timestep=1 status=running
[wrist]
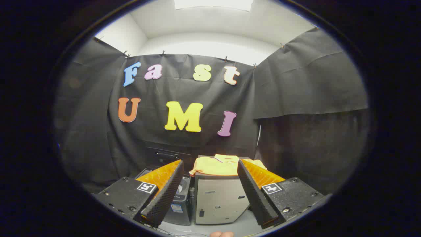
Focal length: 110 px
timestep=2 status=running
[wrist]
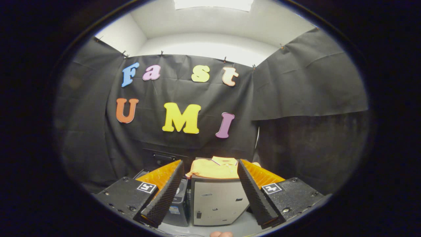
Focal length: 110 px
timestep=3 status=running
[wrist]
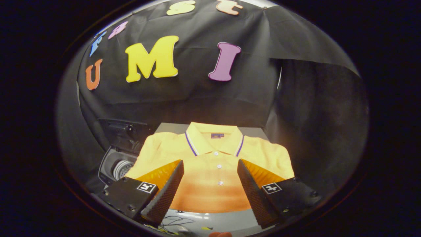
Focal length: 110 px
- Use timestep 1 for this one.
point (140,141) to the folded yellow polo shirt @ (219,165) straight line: 925 millimetres
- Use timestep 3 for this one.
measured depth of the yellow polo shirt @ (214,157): 219 millimetres
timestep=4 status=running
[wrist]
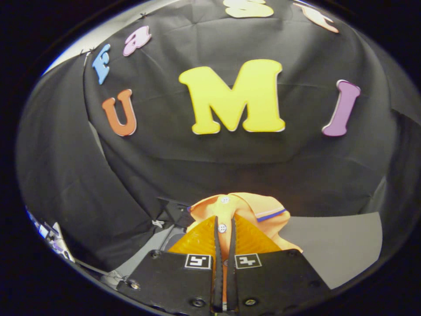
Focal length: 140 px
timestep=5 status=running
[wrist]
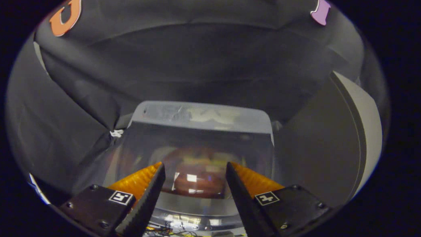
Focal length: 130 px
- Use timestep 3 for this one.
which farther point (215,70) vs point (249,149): Point (215,70)
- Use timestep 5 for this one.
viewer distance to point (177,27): 203 millimetres
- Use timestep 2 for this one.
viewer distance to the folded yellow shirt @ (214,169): 498 millimetres
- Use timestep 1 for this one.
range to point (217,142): 1058 millimetres
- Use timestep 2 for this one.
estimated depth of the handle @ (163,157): 635 millimetres
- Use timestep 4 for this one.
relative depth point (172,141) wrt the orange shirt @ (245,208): 556 millimetres
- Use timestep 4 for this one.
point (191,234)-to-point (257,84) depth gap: 290 millimetres
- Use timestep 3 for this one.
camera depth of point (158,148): 235 millimetres
